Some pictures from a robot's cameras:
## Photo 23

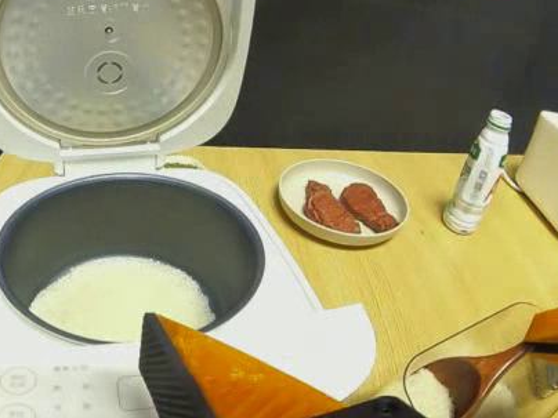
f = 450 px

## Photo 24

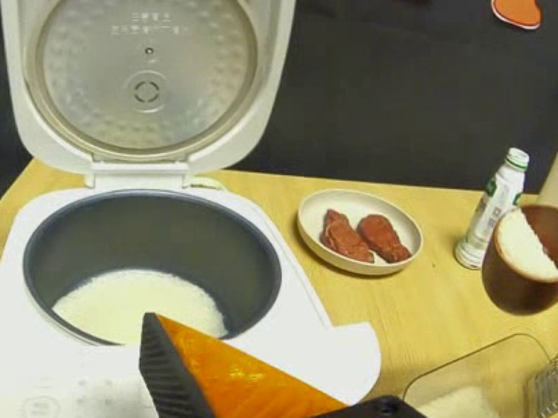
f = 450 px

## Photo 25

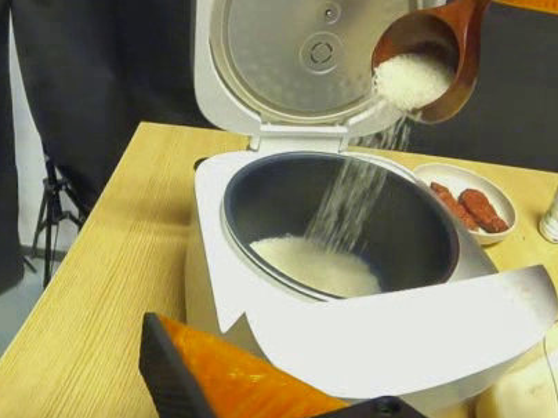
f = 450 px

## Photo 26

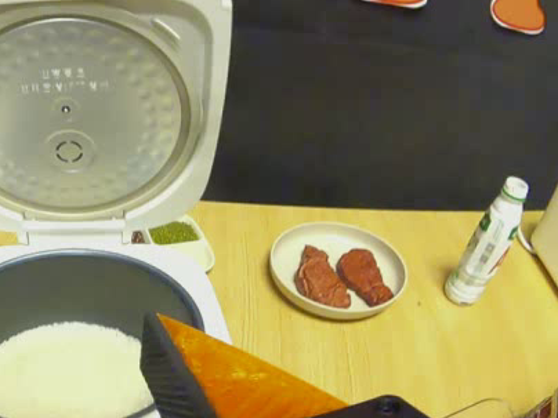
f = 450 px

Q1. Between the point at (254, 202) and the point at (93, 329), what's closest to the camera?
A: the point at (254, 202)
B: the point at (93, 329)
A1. B

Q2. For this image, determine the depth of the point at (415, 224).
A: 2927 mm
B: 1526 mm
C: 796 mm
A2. C

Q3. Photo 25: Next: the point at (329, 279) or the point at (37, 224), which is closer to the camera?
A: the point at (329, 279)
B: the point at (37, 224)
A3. A

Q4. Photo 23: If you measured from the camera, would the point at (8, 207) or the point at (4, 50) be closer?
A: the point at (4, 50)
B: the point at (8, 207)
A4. A

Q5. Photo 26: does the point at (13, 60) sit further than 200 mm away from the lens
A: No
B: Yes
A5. B

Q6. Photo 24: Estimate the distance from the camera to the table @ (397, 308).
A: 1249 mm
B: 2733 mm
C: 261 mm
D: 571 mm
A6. D

